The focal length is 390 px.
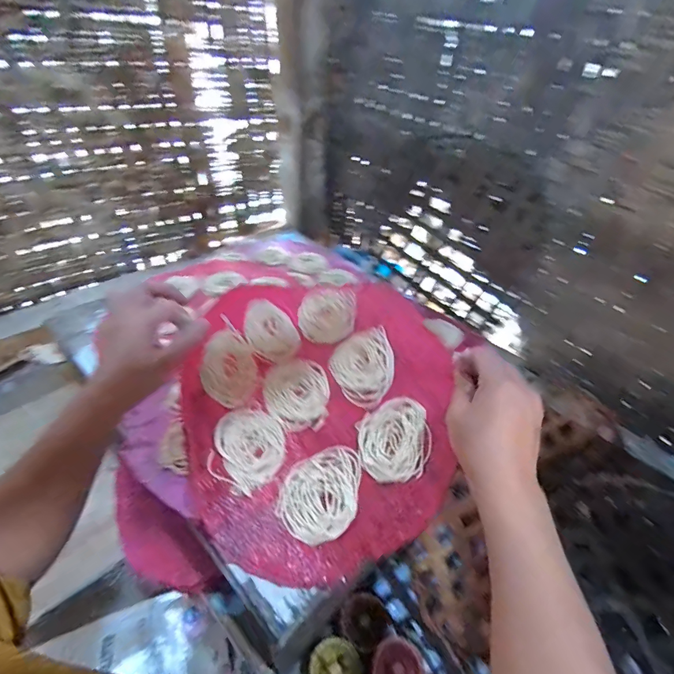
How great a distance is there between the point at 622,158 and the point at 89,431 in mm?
755

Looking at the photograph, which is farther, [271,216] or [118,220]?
[271,216]

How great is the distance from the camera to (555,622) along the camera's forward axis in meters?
0.24

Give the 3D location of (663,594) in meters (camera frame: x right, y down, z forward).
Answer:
(0.364, 0.287, 0.435)

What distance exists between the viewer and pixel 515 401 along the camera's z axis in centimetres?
29.0

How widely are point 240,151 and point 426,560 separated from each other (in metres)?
0.95

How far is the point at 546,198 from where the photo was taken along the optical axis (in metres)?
0.68

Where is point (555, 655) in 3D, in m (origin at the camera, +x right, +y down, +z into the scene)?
(0.130, 0.190, 0.232)

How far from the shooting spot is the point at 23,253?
78.1 cm

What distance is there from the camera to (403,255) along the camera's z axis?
3.080ft

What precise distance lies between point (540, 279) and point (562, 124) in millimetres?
266

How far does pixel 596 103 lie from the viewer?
567 millimetres

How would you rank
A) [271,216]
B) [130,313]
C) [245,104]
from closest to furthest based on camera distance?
1. [130,313]
2. [245,104]
3. [271,216]

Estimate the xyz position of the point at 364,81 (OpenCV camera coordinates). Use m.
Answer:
(0.061, -0.558, 0.852)

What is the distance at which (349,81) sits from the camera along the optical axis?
0.87 metres

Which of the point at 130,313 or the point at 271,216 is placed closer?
the point at 130,313

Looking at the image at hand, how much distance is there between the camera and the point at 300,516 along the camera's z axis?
374 millimetres

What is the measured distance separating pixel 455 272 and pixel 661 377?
1.329 feet

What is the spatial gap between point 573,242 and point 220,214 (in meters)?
0.80

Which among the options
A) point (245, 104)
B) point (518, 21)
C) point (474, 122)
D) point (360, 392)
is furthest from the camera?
point (245, 104)

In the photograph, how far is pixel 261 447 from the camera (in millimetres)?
404

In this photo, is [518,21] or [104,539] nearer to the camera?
[518,21]

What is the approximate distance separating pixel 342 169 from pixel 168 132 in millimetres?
424
